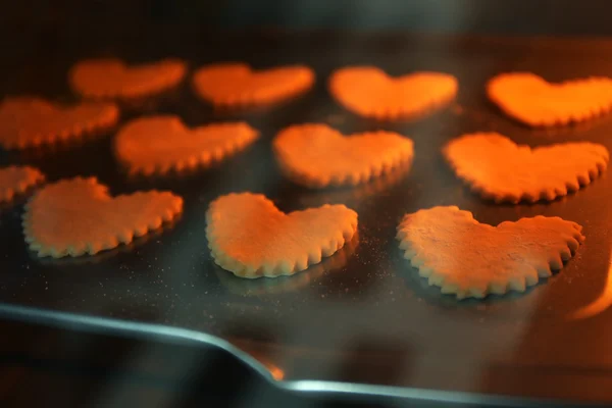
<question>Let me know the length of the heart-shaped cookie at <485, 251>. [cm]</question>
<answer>6.1</answer>
